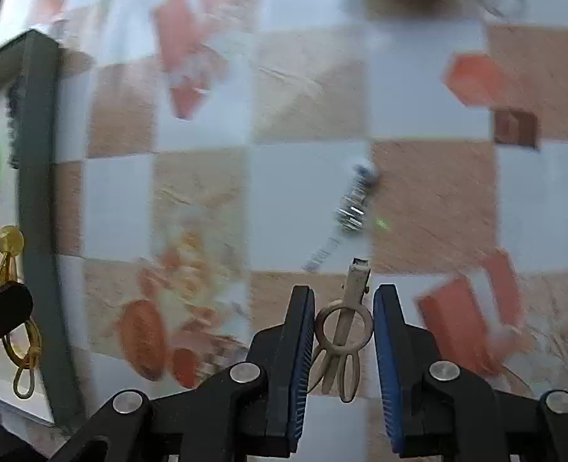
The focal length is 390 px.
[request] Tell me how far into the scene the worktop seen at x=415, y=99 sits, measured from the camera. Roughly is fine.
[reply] 18 cm
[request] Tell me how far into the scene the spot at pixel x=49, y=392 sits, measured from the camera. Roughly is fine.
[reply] 22 cm
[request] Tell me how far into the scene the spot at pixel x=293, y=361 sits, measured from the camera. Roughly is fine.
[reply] 9 cm
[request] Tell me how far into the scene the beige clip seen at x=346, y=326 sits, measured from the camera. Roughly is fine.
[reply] 13 cm
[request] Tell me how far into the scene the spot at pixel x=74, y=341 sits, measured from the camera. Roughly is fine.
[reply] 25 cm
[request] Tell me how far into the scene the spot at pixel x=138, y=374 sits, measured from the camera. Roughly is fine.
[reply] 23 cm
